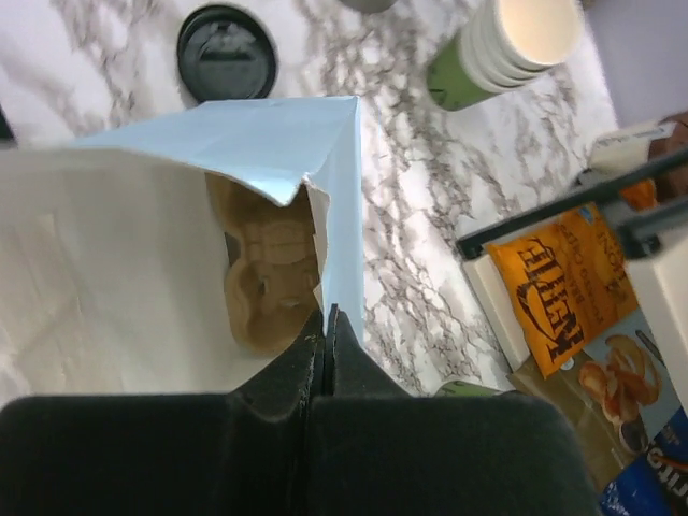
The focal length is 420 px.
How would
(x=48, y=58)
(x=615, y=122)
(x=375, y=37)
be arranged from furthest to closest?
(x=615, y=122) > (x=375, y=37) > (x=48, y=58)

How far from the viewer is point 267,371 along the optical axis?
0.293 feet

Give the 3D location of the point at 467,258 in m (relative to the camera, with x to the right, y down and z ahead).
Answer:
(0.142, -0.002, 0.499)

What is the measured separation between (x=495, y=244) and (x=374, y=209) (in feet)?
0.47

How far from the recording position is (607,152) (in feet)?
1.82

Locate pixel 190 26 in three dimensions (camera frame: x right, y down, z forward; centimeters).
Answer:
(-14.1, -21.1, 37.7)

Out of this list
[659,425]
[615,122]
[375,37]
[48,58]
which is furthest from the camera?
[615,122]

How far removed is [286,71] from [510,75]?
224 mm

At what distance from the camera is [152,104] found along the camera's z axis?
1.316 feet

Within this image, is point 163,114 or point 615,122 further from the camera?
point 615,122

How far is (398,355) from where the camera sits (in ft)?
1.59

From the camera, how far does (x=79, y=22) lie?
15.00 inches

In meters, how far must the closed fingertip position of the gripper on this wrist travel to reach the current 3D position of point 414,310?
0.35

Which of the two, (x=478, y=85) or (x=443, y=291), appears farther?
(x=443, y=291)

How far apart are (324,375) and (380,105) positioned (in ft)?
1.45

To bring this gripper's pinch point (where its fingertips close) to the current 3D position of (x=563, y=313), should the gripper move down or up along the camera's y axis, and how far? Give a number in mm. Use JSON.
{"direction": "down", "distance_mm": 42}

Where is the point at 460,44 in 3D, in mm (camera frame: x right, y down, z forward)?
(109, -207, 402)

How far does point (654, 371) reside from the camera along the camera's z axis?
0.53 m

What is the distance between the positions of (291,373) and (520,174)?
1.750 ft

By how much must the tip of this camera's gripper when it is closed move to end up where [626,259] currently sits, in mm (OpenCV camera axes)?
(215, -20, 164)

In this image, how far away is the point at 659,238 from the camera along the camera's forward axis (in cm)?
30.3

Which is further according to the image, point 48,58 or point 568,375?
point 568,375

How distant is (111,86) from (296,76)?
179 millimetres

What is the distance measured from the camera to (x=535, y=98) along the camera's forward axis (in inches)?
21.87

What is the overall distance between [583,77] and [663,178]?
0.19 metres

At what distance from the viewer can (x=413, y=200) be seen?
1.616ft

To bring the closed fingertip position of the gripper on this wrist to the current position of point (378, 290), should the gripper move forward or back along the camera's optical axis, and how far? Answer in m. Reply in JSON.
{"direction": "forward", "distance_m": 0.328}
